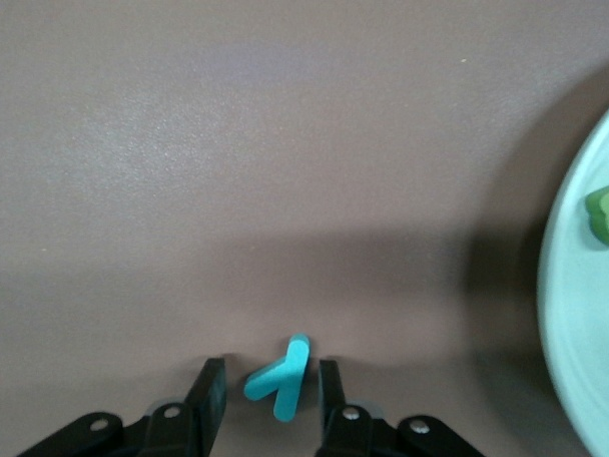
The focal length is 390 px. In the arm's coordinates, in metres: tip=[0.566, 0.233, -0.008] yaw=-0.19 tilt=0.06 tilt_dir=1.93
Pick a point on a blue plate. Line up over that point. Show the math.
Blue plate: at (578, 266)
Going straight down, the gripper lands at: (273, 383)
Gap right in the image ~ 0.119 m
Gap up in the image ~ 0.050 m
Image right, in the arm's axes = (cos(yaw), sin(yaw)) = (cos(-0.19), sin(-0.19)) = (0.982, -0.189)
Image up, in the arm's axes = (-sin(yaw), cos(yaw)) = (0.189, 0.982)
Move = gap right * image right + gap up * image up = 0.119 * (0.982, -0.189) + 0.050 * (0.189, 0.982) = (0.126, 0.027) m
Goal = tip + move = (0.566, 0.233) + (0.126, 0.027) = (0.692, 0.260) m
Length of the move = sqrt(0.126**2 + 0.027**2) = 0.129 m
Already lined up (within 0.02 m)? 0.129 >= 0.02, so no
